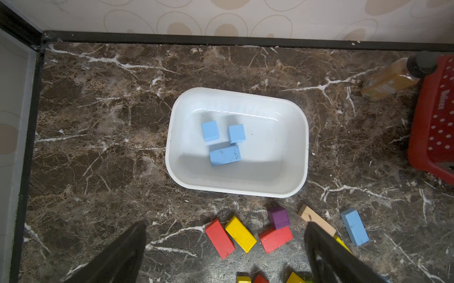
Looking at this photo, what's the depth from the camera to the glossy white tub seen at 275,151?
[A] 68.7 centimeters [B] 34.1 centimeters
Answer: [B] 34.1 centimeters
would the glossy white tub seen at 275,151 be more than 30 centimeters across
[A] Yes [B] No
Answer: [B] No
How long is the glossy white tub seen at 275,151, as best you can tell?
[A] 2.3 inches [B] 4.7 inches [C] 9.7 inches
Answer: [C] 9.7 inches
